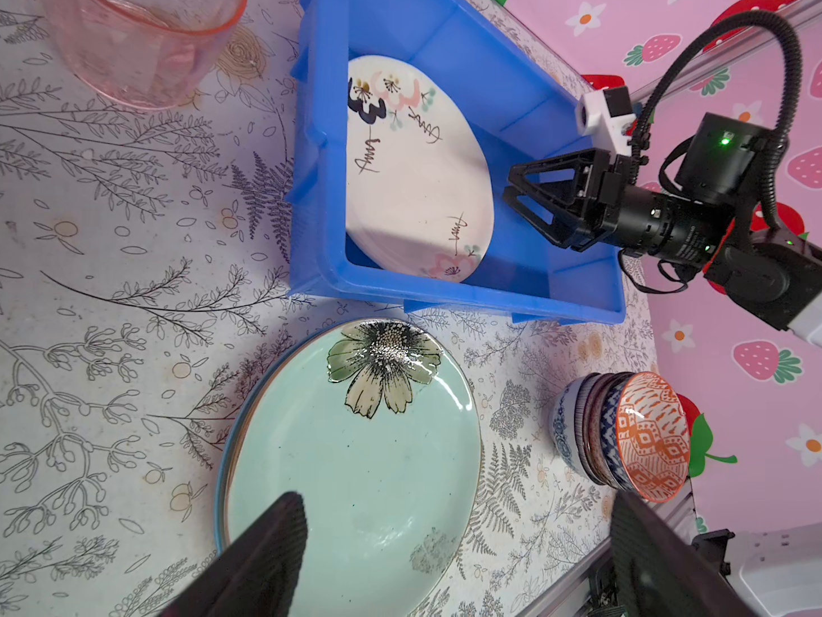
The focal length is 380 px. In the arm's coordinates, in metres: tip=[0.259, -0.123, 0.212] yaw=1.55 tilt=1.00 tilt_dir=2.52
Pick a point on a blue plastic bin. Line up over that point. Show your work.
Blue plastic bin: pixel (377, 2)
Going straight down, the gripper lands at: (252, 462)
Gap right in the picture ≈ 0.033 m
Gap up in the picture ≈ 0.323 m
Picture right, in the arm's axes = (cos(yaw), sin(yaw)) = (cos(1.55), sin(1.55)) = (0.021, 1.000)
Picture up, in the arm's axes = (-sin(yaw), cos(yaw)) = (-1.000, 0.021)
Move = gap right × picture right + gap up × picture up = 0.033 × (0.021, 1.000) + 0.323 × (-1.000, 0.021) = (-0.322, 0.040) m
Target = tip + move = (0.259, -0.123) + (-0.322, 0.040) = (-0.063, -0.083) m
Length of the move = √((-0.322)² + 0.040²) = 0.324 m
Already lined up (within 0.02 m)? 0.324 ≥ 0.02, so no
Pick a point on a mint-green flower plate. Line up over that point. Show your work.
Mint-green flower plate: pixel (369, 441)
Going straight down, the gripper lands at: (252, 462)
Gap right in the picture ≈ 0.085 m
Gap up in the picture ≈ 0.007 m
Picture right, in the arm's axes = (cos(yaw), sin(yaw)) = (cos(1.55), sin(1.55)) = (0.021, 1.000)
Picture up, in the arm's axes = (-sin(yaw), cos(yaw)) = (-1.000, 0.021)
Move = gap right × picture right + gap up × picture up = 0.085 × (0.021, 1.000) + 0.007 × (-1.000, 0.021) = (-0.005, 0.085) m
Target = tip + move = (0.259, -0.123) + (-0.005, 0.085) = (0.254, -0.038) m
Length of the move = √((-0.005)² + 0.085²) = 0.085 m
Already lined up (within 0.02 m)? 0.085 ≥ 0.02, so no
